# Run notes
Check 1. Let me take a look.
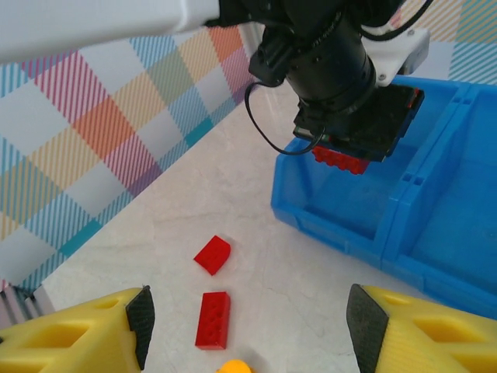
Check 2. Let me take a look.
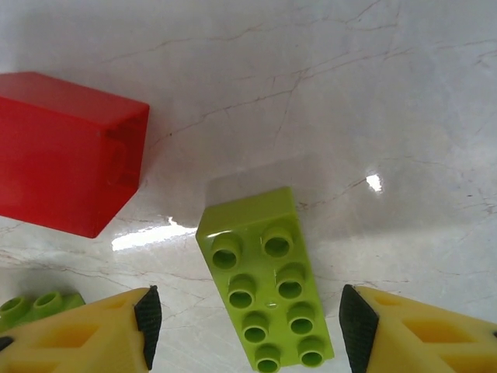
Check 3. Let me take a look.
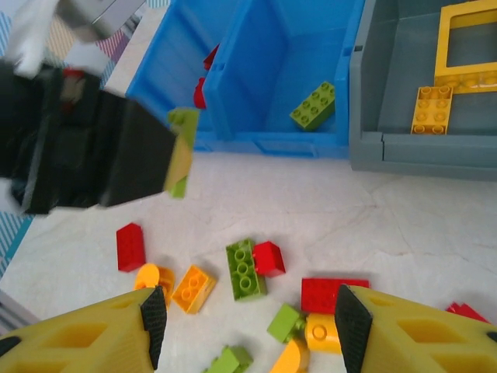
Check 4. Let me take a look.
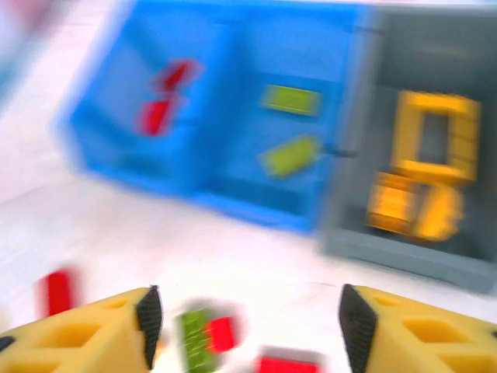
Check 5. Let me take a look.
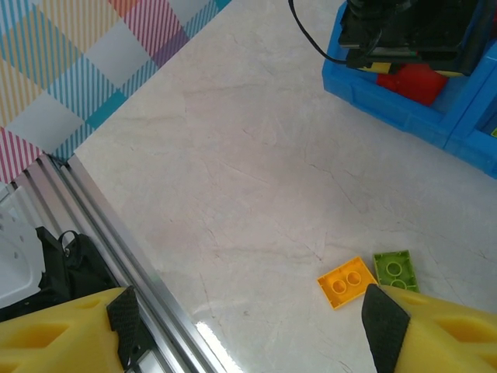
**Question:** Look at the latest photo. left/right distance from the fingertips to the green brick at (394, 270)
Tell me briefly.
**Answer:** Looks like 5.4 inches right.

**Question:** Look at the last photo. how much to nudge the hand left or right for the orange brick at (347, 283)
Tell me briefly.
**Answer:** About 3.8 inches right, I think.

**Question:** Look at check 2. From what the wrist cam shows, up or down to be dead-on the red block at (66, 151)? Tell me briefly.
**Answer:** Should be up.

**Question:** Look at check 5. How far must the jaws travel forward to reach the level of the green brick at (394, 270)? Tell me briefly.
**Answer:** About 6.0 inches, forward only.

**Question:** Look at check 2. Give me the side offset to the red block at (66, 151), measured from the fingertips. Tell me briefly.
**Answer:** Probably 1.7 inches left.

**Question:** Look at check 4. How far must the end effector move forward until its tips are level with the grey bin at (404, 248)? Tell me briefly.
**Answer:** The grey bin at (404, 248): 6.1 inches.

